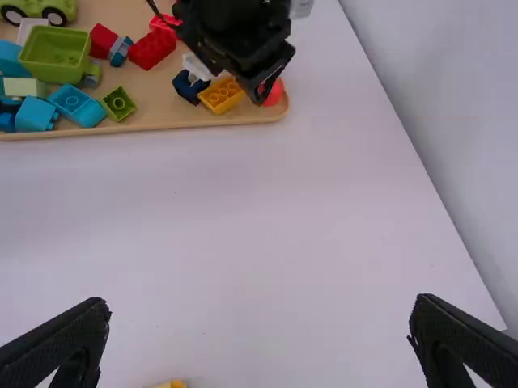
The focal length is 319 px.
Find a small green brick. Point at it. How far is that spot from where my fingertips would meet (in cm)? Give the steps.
Where the fingertips would meet: pixel (262, 314), depth ≈ 9.5 cm
Small green brick: pixel (119, 104), depth ≈ 39.0 cm
Forward = object depth - fingertip depth = 39.0 - 9.5 = 29.5 cm
Right of the fingertips ≈ -17.4 cm
Down from the fingertips ≈ -15.0 cm
Distance = √(forward² + right² + down²) = √(29.5² + (-17.4)² + (-15.0)²) = 37.4 cm
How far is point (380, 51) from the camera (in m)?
0.554
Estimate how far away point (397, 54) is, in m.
0.515
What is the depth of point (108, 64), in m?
0.431
